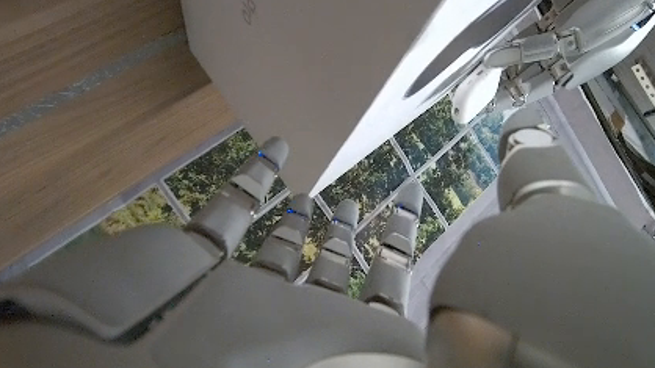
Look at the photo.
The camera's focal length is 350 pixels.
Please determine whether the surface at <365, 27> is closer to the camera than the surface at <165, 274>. no
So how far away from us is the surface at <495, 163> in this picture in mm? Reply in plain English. 792 mm.
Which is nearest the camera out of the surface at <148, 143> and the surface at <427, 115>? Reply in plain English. The surface at <148, 143> is closest.
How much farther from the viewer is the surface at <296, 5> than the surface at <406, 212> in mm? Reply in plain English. Close to 50 mm.
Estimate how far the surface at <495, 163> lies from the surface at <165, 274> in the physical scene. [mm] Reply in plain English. I'd say 843 mm.
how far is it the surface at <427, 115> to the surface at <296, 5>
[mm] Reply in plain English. Approximately 599 mm.
